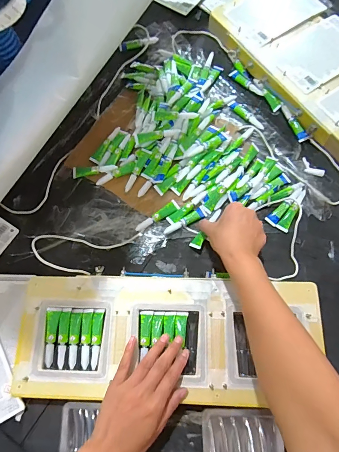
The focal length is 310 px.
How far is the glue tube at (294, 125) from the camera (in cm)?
57.2
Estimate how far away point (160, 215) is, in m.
0.520
